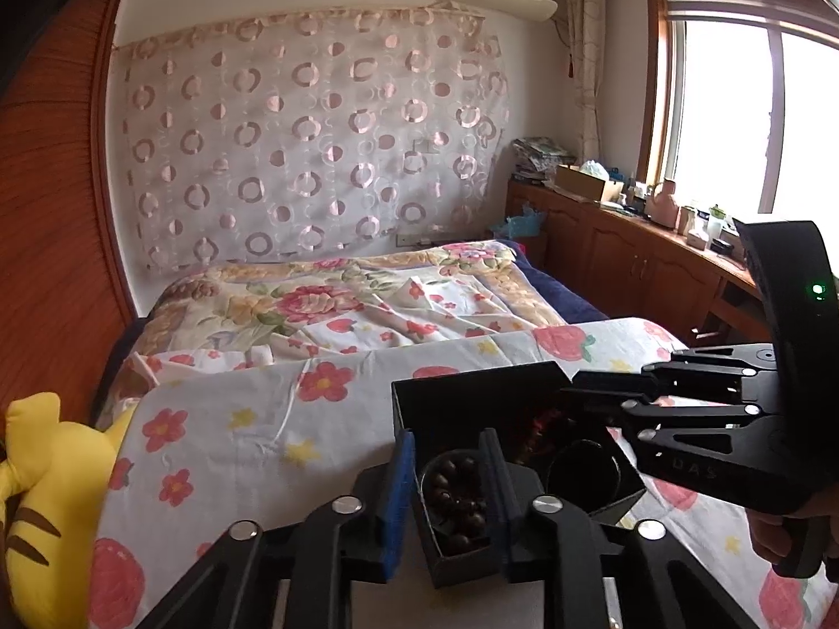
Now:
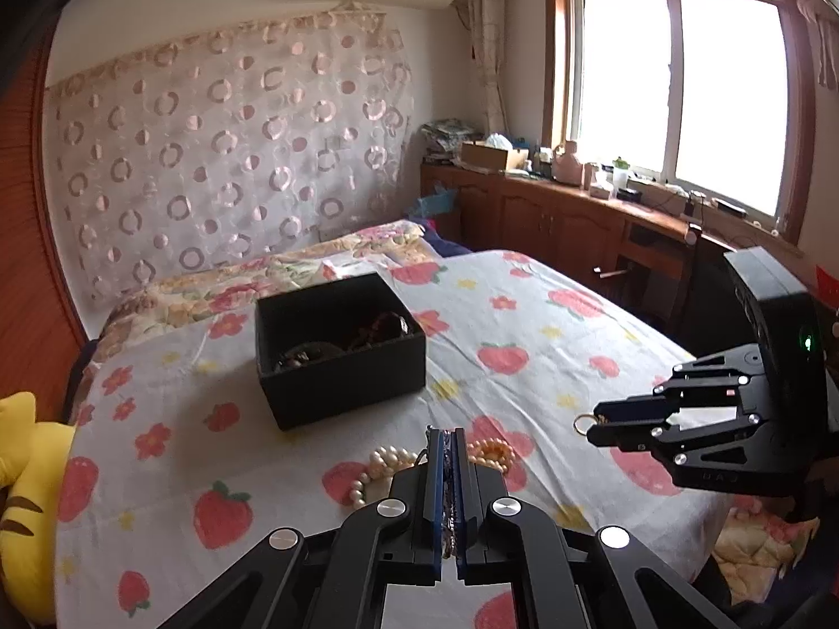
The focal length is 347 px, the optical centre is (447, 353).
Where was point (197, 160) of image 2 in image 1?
[275, 143]
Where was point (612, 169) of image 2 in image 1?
[707, 217]
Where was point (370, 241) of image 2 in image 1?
[458, 259]
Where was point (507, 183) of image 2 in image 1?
[600, 215]
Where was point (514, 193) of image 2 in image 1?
[607, 227]
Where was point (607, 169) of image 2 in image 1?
[702, 215]
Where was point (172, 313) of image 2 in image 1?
[233, 307]
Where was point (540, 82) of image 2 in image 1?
[639, 112]
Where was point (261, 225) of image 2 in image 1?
[337, 220]
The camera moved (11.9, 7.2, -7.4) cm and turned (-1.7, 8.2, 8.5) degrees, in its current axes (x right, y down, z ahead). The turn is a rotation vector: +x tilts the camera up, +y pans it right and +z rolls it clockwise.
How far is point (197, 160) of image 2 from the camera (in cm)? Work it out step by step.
In image 1: (275, 143)
Lens distortion: too large to triangulate
Depth by eye ≈ 129.6 cm
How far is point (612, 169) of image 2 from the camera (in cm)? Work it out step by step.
In image 1: (707, 217)
Lens distortion: too large to triangulate
Depth by eye ≈ 143.3 cm
